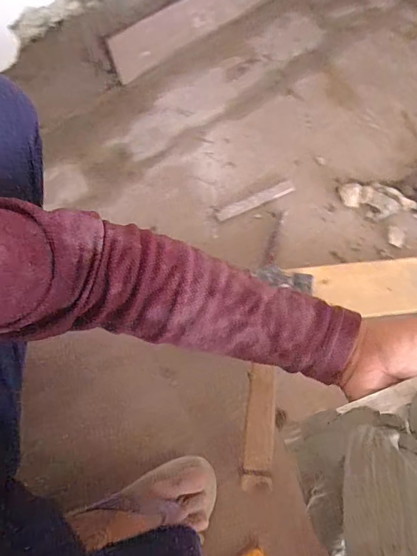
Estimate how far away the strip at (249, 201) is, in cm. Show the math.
Opposite edges: (215, 218), (294, 184)
True size ≈ 14.9 cm
Apparent size = sqrt((294 - 215)^2 + (218 - 184)^2) = 86 px
Focal length ≈ 380 px
Depth = focal length * true size / apparent size = 380 * 14.9 / 86 = 65.8 cm
